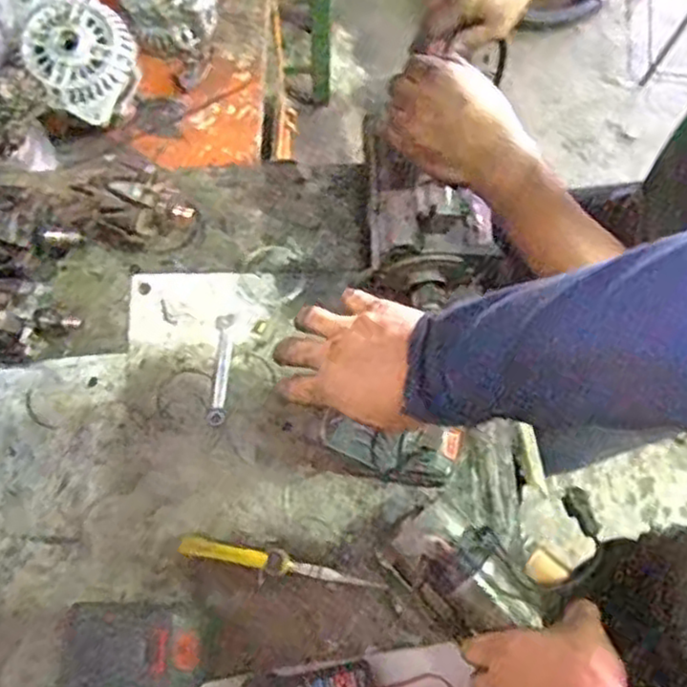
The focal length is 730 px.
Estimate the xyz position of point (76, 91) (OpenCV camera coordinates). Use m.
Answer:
(-0.318, -0.301, 0.859)

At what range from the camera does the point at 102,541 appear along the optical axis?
0.729 meters

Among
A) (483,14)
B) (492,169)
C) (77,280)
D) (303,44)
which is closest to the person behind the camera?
(492,169)

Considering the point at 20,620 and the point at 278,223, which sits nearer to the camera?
the point at 20,620

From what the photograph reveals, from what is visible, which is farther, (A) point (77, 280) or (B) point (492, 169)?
(A) point (77, 280)

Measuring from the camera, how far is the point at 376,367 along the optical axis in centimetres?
49.0

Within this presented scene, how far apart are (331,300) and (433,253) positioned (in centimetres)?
15.5

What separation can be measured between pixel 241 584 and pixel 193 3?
2.489 ft

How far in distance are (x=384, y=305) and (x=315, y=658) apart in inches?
14.33

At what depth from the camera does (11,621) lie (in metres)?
0.691

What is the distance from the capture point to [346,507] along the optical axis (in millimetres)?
746

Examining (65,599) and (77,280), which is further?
(77,280)

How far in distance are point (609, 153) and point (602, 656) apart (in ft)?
4.069

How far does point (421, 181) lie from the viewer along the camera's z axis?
710 millimetres

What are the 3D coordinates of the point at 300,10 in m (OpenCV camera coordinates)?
(-0.093, -0.717, 1.563)

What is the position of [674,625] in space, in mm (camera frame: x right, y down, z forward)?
(292, 249, 647)

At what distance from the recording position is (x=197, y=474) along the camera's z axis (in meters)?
0.753

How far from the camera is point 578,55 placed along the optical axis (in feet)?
5.256

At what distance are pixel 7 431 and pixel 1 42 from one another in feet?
1.792

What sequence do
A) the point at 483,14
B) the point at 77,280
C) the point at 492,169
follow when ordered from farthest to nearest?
the point at 77,280 > the point at 483,14 > the point at 492,169

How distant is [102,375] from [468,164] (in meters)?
0.439

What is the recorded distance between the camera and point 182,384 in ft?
2.562

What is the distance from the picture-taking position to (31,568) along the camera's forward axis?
0.712 m
